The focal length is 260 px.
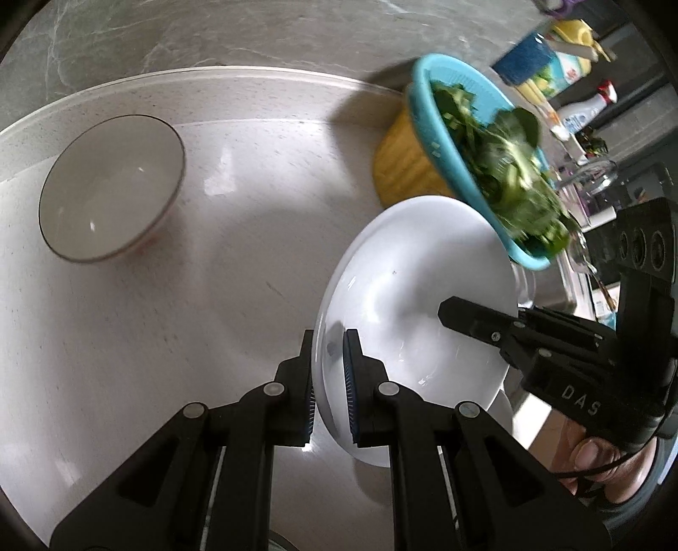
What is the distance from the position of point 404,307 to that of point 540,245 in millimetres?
210

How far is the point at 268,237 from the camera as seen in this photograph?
0.233m

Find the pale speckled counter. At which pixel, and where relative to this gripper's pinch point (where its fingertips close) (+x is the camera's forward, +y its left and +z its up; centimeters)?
(212,262), offset (7.3, 10.0, 4.4)

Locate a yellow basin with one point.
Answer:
[402, 169]

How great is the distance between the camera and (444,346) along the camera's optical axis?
16.3cm

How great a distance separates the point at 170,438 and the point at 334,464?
19.8 cm

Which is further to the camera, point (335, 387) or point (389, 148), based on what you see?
point (389, 148)

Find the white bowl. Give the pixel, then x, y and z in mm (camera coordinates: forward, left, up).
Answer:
(415, 296), at (159, -53, -14)

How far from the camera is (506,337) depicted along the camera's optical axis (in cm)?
12.4

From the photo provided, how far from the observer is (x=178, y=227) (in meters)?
0.198

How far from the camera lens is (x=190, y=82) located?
185 millimetres

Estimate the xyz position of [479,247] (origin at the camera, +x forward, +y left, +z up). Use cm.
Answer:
(14.3, -9.1, 1.6)

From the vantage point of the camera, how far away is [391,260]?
0.486 feet

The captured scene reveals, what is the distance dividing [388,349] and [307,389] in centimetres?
8.0

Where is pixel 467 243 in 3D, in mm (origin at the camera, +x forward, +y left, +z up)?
(143, -82, 19)

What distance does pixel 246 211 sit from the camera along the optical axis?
22.9 centimetres

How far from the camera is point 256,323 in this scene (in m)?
0.207

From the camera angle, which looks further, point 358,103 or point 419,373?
point 358,103

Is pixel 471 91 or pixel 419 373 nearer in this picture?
pixel 419 373

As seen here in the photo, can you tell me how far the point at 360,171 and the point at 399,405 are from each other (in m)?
0.296
